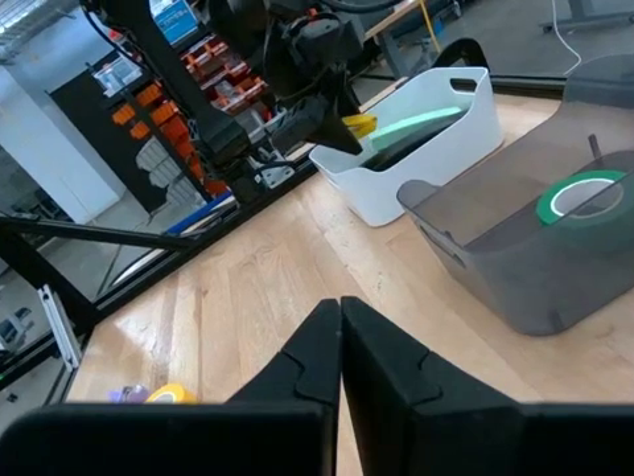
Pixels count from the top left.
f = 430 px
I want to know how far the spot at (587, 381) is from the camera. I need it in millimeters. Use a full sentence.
Along the camera's viewing axis, the spot at (587, 381) is 240 millimeters out.
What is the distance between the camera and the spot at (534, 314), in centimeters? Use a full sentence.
From the viewpoint of this photo, the spot at (534, 314) is 26.4 centimeters away.
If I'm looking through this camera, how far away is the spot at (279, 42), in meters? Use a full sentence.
Along the camera's viewing axis, the spot at (279, 42) is 0.408 meters out.
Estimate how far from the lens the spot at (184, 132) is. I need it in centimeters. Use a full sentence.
Relative to the camera, the spot at (184, 132) sits at a depth of 247.7 centimeters.
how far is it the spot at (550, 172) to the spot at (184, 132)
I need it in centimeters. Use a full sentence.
In the real scene, the spot at (550, 172) and the spot at (184, 132) are separated by 239.3 centimeters, point to point.
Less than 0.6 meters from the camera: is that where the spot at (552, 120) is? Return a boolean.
true
